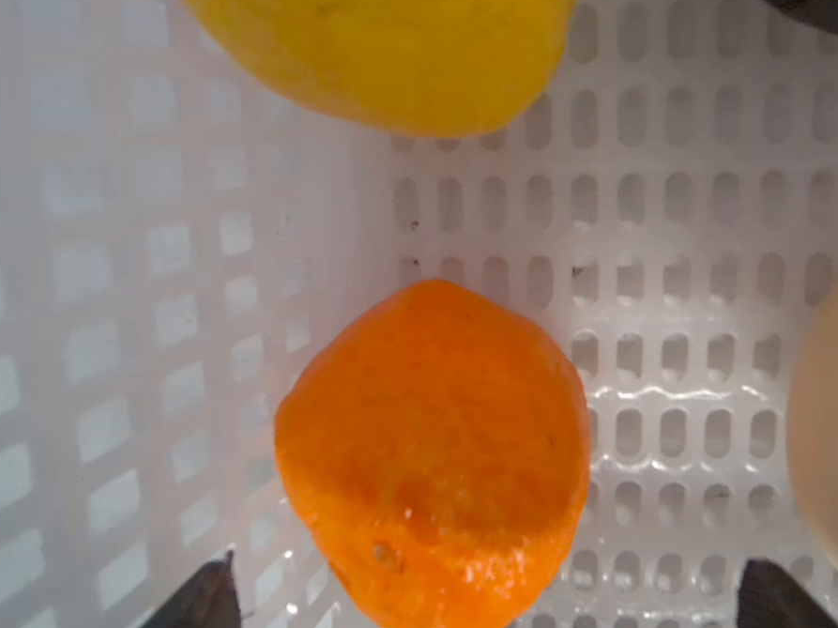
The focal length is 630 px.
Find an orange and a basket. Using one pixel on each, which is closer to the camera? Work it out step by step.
Orange: at (433, 456), depth ≈ 9.8 cm
Basket: at (674, 231), depth ≈ 13.3 cm
Comparison: 9.8 < 13.3
Answer: orange
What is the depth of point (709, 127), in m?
0.13
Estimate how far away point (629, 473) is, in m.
0.14
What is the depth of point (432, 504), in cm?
9.9
